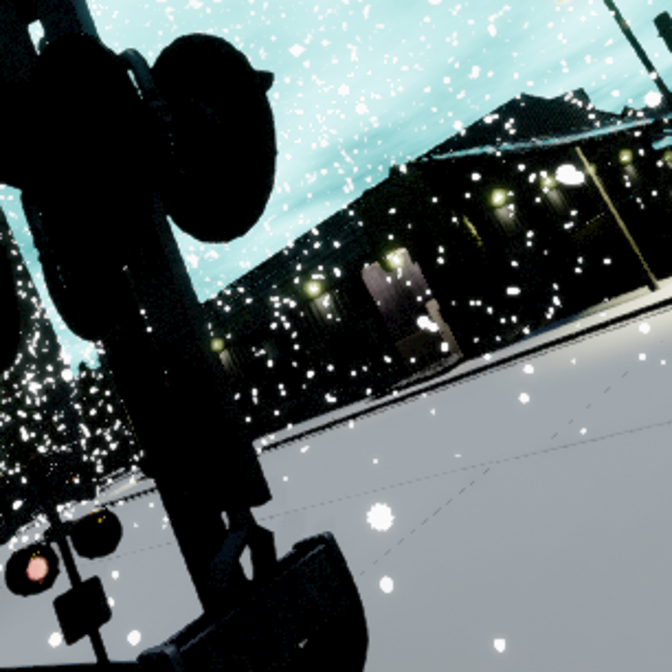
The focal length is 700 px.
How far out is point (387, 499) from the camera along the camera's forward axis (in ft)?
40.7

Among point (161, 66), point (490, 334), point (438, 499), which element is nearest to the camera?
point (161, 66)

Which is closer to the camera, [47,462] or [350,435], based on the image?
[350,435]

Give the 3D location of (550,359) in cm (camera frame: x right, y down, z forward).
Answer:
(612, 45, 2155)

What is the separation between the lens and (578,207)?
35.6m

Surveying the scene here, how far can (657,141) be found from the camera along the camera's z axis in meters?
51.9

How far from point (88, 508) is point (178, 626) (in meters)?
44.6

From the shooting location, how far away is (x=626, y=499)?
7820 millimetres

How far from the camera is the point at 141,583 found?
49.0 ft

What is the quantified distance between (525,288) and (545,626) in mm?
25473

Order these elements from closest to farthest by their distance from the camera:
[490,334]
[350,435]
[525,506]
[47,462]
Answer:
1. [525,506]
2. [350,435]
3. [490,334]
4. [47,462]

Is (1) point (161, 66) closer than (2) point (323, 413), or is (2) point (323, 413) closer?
(1) point (161, 66)

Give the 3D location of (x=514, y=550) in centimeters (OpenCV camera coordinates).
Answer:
(176, 205, 785)

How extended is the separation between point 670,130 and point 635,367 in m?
57.8

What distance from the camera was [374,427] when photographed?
80.5 ft

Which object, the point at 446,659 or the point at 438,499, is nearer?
the point at 446,659

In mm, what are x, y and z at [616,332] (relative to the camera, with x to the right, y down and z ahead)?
(7743, -308, 20788)

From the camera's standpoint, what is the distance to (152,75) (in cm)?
235

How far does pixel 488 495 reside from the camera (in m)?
10.1

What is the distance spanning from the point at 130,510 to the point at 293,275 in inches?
539

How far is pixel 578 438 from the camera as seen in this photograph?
10689 mm

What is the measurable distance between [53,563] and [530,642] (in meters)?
4.12

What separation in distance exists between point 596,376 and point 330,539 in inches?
566
